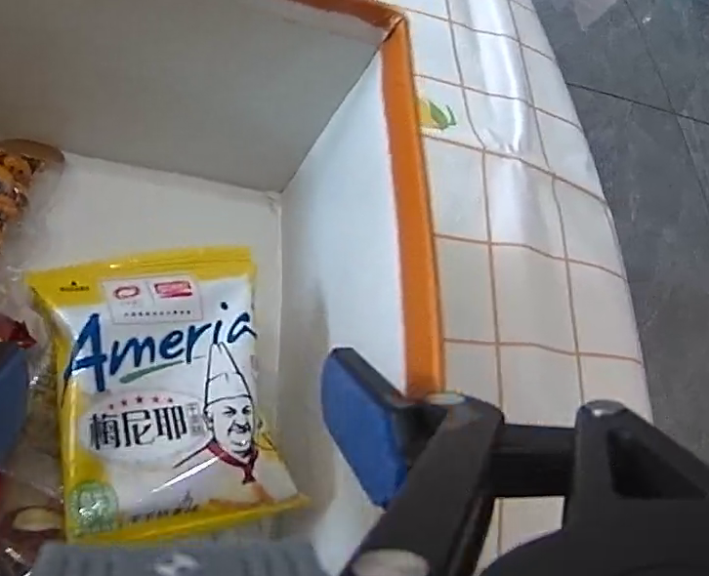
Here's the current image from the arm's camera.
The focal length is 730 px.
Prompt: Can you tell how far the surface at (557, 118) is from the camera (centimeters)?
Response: Roughly 40.8cm from the viewpoint.

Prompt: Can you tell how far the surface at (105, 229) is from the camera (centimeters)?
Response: Roughly 26.7cm from the viewpoint.

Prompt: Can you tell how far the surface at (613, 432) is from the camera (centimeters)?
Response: Roughly 9.0cm from the viewpoint.

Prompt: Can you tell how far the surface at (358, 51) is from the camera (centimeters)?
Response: Roughly 22.4cm from the viewpoint.

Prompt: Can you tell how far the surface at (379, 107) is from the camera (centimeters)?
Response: Roughly 21.8cm from the viewpoint.

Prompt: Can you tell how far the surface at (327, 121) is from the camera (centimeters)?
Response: Roughly 25.6cm from the viewpoint.

